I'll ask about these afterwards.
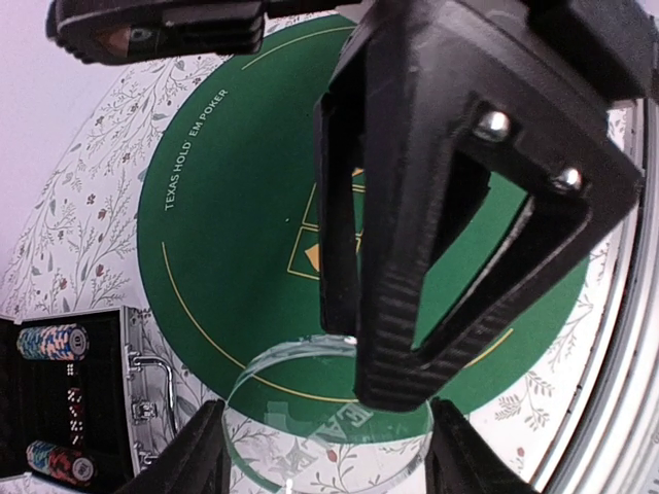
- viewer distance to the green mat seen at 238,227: 0.328 m
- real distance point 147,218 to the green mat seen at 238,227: 0.119 m
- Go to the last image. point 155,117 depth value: 0.408 m
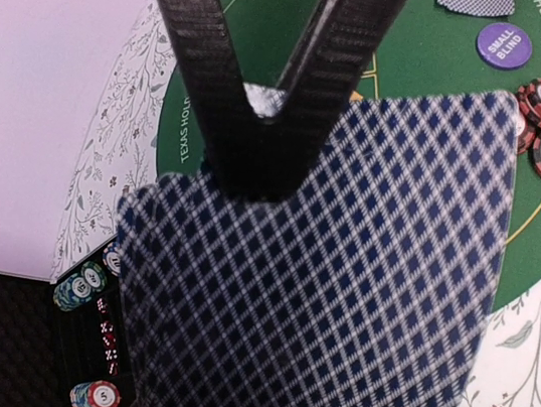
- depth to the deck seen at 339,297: 0.059 m
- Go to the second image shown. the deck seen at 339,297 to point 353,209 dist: 0.016 m
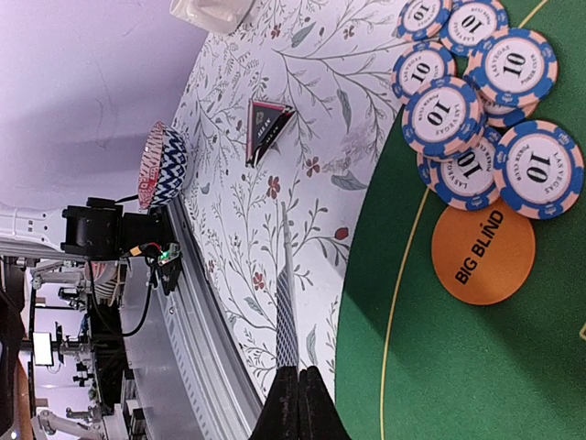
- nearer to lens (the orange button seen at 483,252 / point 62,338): the orange button seen at 483,252
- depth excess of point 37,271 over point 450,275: 0.845 m
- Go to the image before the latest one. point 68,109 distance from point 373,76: 0.479 m
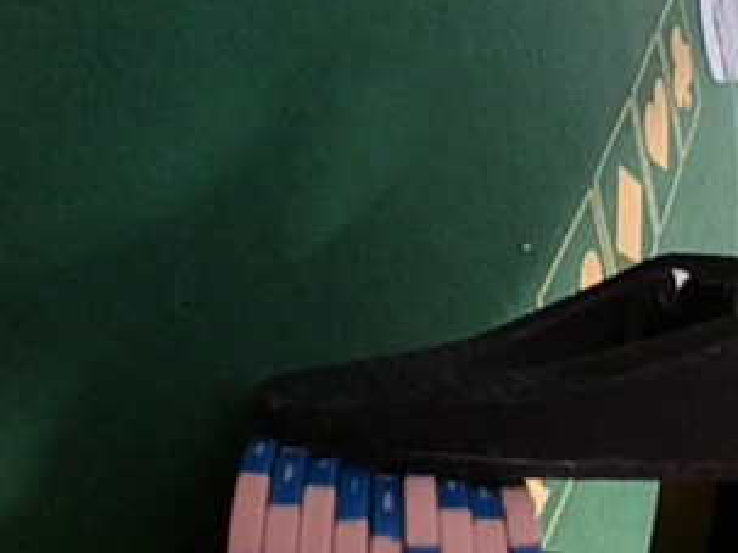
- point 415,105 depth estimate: 0.134 m
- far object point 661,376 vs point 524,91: point 524,91
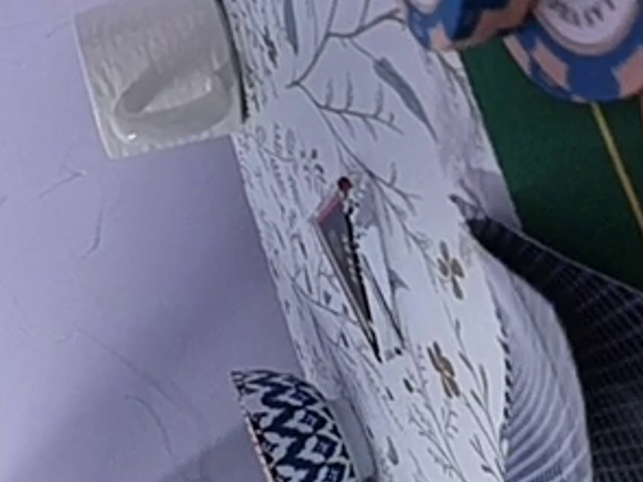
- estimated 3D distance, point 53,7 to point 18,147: 0.116 m
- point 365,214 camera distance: 0.246 m
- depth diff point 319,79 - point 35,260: -0.334 m
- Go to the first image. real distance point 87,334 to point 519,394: 0.417 m
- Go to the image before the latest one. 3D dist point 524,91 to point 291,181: 0.079 m
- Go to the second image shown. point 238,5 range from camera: 0.388 m
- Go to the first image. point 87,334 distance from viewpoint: 0.306 m
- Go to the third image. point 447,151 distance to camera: 0.117 m
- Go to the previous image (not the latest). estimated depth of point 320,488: 0.083 m
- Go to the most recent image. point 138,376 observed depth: 0.614 m
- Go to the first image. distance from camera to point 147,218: 0.356 m
